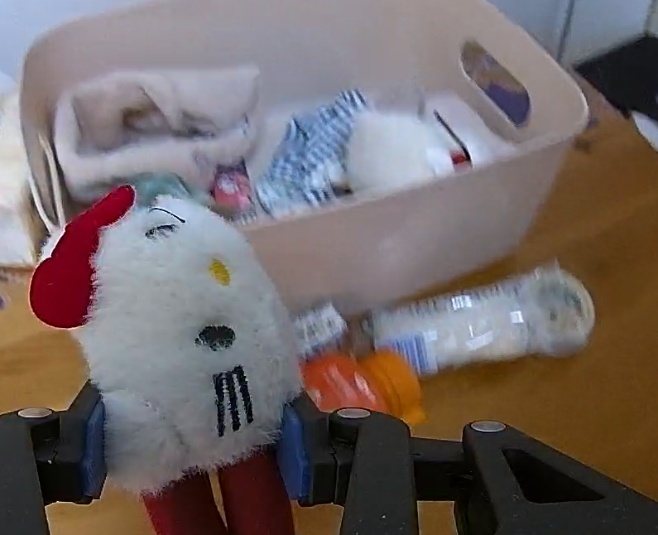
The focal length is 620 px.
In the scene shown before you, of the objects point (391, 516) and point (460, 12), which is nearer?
point (391, 516)

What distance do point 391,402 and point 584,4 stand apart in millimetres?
653

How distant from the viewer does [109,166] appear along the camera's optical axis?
1.088 ft

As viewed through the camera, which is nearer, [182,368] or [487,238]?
[182,368]

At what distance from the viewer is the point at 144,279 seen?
4.72 inches

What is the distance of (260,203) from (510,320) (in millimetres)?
171

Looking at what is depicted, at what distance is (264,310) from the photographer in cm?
12.8

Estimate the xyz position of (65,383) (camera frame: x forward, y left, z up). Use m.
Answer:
(0.315, 0.143, -0.065)

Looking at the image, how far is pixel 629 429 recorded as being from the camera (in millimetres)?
332

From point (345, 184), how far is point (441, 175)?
0.400 ft

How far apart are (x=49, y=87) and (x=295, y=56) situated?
0.18 m

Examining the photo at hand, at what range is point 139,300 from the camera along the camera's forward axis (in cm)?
11.9

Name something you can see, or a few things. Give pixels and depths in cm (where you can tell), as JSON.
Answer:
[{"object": "clear plastic packet", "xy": [480, 329]}, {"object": "white plush kitten toy", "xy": [185, 350], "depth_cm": 11.8}]

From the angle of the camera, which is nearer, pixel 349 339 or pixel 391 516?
pixel 391 516

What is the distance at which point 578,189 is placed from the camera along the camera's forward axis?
45.3 centimetres

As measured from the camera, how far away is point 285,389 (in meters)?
0.13

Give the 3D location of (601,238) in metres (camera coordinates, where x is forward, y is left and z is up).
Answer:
(0.423, -0.202, 0.020)

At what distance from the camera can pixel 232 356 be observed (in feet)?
0.40
